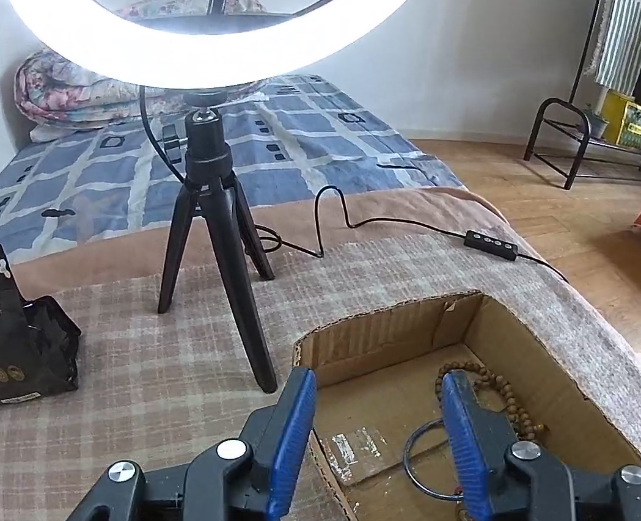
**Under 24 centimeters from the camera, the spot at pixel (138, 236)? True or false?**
False.

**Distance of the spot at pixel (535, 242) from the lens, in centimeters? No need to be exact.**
108 centimeters.

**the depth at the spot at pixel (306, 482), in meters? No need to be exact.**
0.22 meters.

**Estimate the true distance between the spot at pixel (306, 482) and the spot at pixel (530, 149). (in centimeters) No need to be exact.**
194 centimeters.

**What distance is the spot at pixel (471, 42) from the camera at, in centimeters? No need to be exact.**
148 centimeters.

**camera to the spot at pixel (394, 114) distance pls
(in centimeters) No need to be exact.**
165 centimeters.

